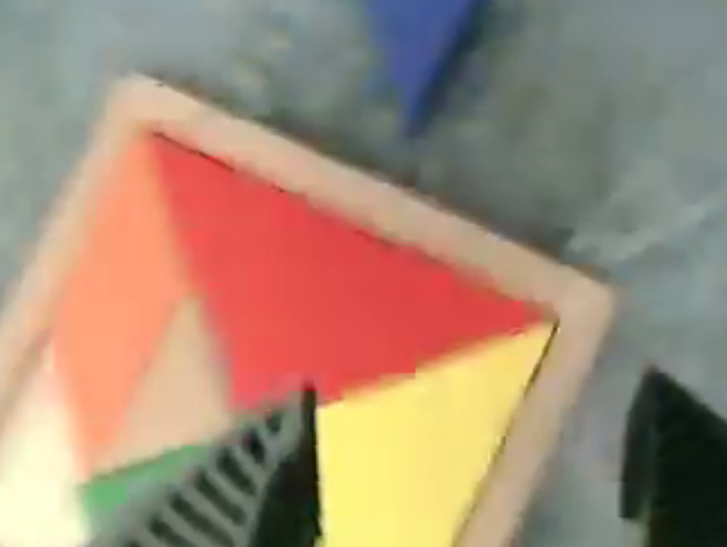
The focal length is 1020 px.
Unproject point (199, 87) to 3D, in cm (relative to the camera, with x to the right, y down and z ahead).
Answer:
(-3.8, -4.3, 23.9)

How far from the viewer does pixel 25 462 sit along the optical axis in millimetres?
233

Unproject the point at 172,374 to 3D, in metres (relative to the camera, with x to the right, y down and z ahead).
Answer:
(-0.043, 0.023, 0.233)

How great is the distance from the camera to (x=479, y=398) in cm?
21.6

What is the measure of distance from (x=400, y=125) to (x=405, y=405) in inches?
2.47

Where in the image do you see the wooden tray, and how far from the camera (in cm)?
(579,308), 21.3 cm

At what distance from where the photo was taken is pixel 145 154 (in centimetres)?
23.2

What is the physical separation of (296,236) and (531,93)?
0.06m

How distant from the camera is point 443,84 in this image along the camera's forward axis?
228mm

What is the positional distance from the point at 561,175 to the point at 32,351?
0.12 m

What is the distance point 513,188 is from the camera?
22.4 centimetres

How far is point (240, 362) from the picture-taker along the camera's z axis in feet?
0.74

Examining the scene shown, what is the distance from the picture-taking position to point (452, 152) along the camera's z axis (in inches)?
8.93

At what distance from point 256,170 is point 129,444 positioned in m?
0.07

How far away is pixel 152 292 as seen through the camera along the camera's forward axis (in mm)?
230
